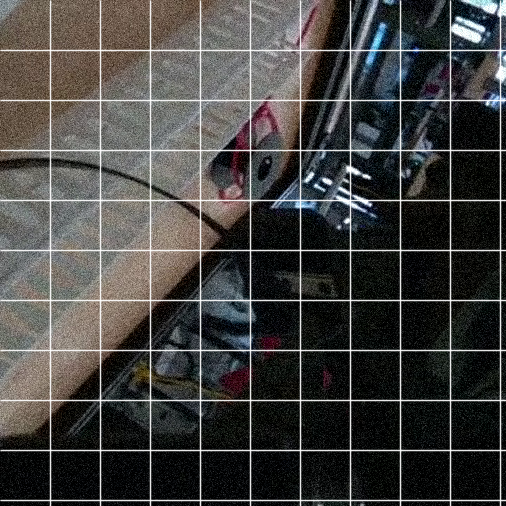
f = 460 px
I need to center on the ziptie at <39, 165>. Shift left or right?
Going by the photo, left.

